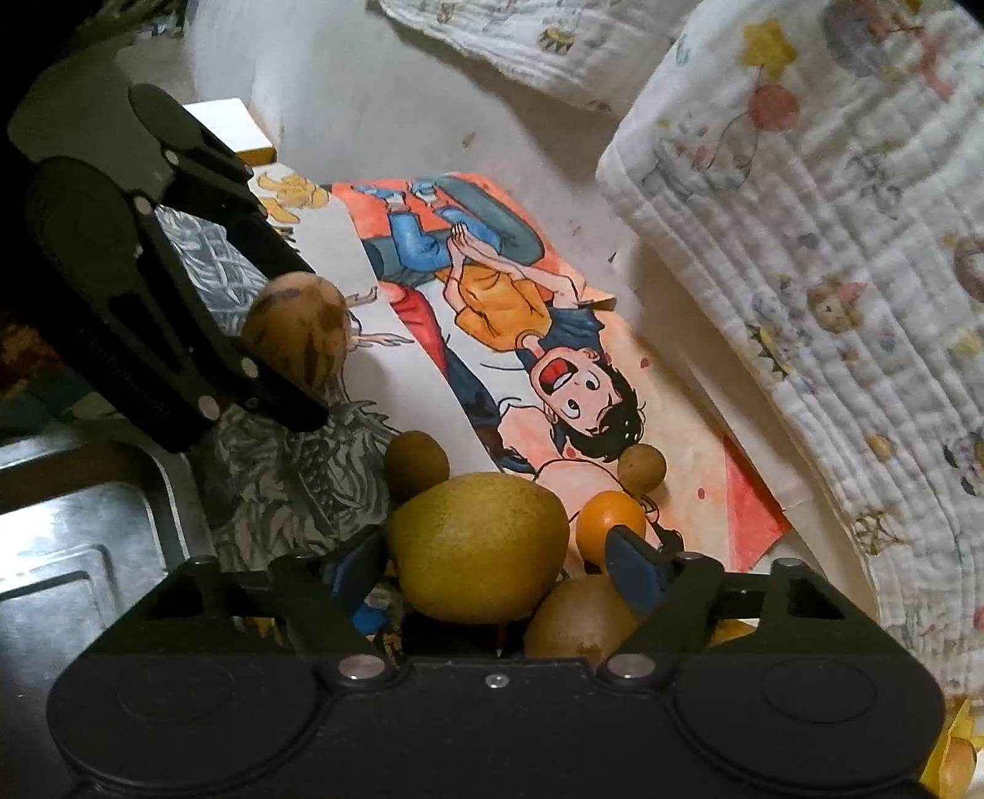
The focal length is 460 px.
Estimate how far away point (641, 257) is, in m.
0.263
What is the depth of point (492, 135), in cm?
34.2
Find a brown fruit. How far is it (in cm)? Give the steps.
Pixel: (415, 464)
Edges: (385, 476), (441, 447)
Apparent size = sqrt((441 - 385)^2 + (476 - 447)^2) = 63 px
Physical size: about 2.6 cm
Distance from the camera = focal length * physical size / apparent size = 460 * 2.6 / 63 = 19.0 cm
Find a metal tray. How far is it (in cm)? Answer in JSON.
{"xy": [114, 520], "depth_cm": 12.3}
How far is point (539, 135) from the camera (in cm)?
31.0
